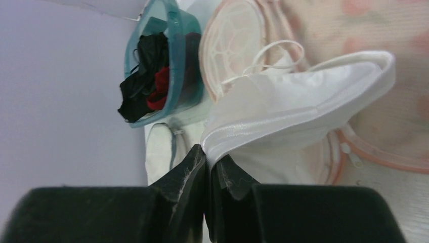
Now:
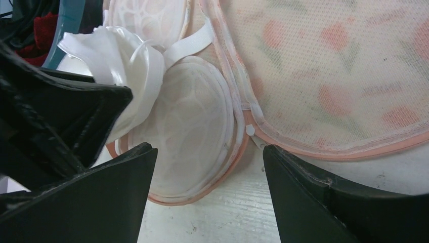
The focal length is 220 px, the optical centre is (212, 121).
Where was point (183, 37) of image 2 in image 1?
[266, 68]
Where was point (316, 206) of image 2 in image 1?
on the gripper
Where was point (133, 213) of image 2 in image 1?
on the gripper
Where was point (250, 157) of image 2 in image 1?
[348, 171]
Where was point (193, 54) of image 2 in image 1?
hidden
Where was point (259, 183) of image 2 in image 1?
hidden
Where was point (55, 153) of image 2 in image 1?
moved
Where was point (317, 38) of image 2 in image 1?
[407, 49]
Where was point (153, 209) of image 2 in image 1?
hidden
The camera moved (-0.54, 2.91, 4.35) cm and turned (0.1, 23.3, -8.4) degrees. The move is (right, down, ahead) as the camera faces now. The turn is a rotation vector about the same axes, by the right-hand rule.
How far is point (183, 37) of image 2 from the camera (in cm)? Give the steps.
In image 1: (266, 68)
Lens distortion: small
Corrected for the turn = (266, 68) rotated by (-0.1, -23.3, 8.4) degrees = (182, 71)
Parallax in y = 71 − 37 = 34 px
Pixels from centre = 71 − 121 = -50 px
Depth = (focal length × move down − pixels from centre × move ahead) / parallax = (220 × 2.91 − (-50) × 4.35) / 34 = (640.2 − (-217.5)) / 34 = 857.7 / 34 = 25.2 cm
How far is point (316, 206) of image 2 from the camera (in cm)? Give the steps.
In image 1: it moves with the camera, so can't triangulate
Depth ≈ 7.6 cm
